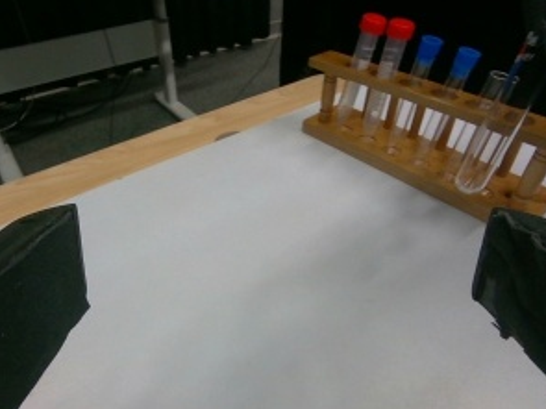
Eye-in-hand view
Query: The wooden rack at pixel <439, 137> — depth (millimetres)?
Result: About 405 mm
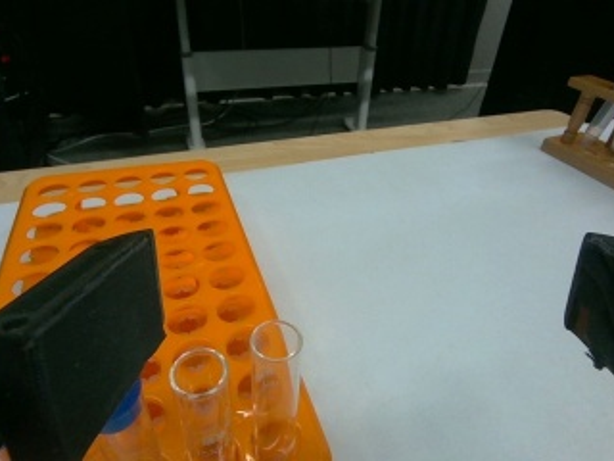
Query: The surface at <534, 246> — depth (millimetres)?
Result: About 330 mm
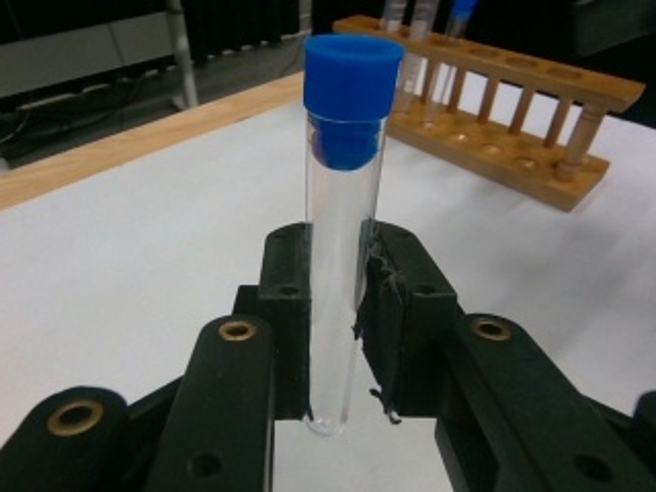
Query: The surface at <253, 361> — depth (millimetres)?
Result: About 63 mm
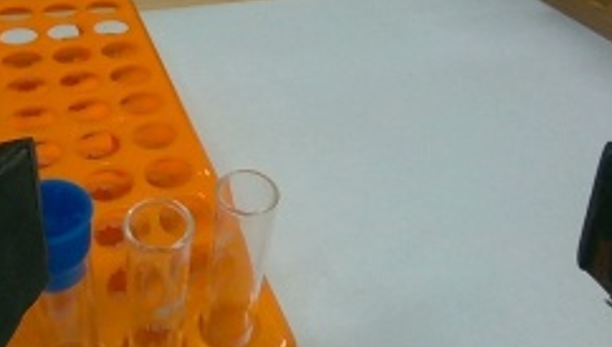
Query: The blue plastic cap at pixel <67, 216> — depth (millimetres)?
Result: About 102 mm
